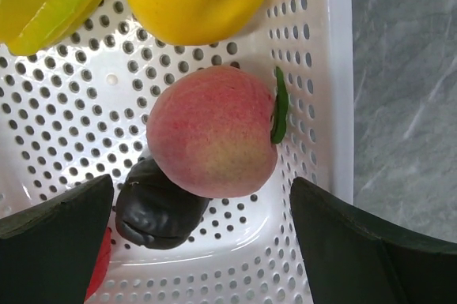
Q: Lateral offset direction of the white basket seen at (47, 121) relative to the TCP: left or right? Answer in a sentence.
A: With respect to the fingers, the white basket is located on the left.
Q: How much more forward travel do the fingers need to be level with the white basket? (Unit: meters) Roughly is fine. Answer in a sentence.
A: Along where the gripper points, the separation between its tips and the white basket is 0.07 meters.
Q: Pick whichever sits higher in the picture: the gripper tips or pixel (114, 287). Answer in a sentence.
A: In the picture, the gripper tips appear higher than pixel (114, 287).
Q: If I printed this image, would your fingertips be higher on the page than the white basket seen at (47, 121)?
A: No.
